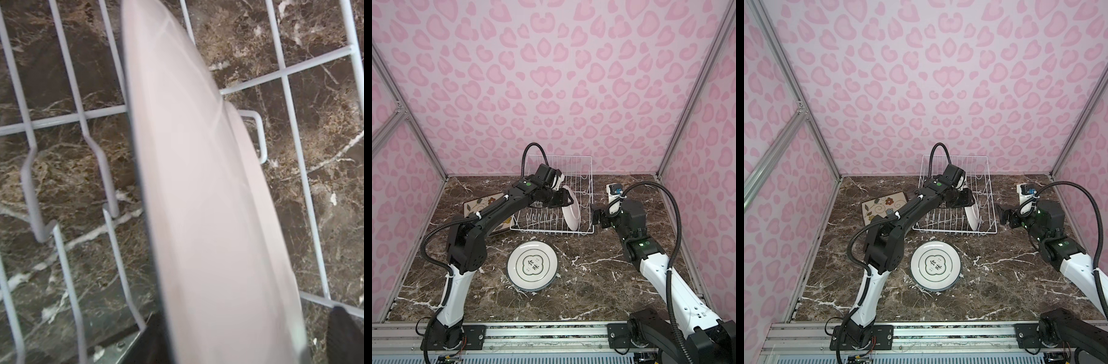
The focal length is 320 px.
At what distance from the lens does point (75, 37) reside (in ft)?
0.69

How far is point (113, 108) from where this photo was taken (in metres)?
0.22

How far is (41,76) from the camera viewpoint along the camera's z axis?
206 millimetres

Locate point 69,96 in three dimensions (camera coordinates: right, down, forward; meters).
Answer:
(-0.066, -0.050, 0.211)

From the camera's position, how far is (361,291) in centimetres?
30.1

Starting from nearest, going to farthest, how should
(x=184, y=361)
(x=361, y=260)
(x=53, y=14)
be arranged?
(x=184, y=361) < (x=53, y=14) < (x=361, y=260)

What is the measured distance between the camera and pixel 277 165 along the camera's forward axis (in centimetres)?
26.4

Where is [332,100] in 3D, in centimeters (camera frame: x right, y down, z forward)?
(14.6, -7.4, 28.2)

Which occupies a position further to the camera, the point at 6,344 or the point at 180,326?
the point at 6,344

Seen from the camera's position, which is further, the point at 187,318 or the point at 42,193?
the point at 42,193

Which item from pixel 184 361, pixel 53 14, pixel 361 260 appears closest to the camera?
pixel 184 361

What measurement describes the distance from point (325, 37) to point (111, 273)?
0.26 metres

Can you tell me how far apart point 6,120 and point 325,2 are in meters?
0.28

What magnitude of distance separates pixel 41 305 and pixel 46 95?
0.11 m

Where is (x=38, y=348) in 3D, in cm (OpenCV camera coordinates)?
(-7.7, 8.7, 21.5)

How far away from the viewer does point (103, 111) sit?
0.22 meters

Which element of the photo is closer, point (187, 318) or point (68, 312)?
point (187, 318)

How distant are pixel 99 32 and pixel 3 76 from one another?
0.06 metres

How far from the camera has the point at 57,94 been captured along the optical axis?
209 mm

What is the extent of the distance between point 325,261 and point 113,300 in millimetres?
183

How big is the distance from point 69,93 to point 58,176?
0.159ft

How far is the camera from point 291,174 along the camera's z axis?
269 mm

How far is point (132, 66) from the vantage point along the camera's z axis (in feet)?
0.23
